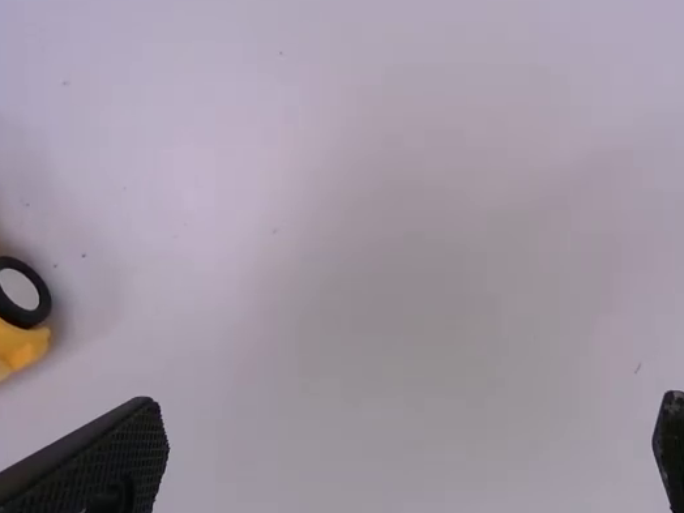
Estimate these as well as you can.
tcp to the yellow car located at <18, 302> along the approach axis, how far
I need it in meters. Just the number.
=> 0.072
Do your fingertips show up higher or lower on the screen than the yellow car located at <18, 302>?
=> lower
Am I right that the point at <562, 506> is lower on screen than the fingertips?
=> yes
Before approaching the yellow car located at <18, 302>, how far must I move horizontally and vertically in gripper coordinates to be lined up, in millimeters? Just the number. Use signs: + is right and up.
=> [-130, -21]
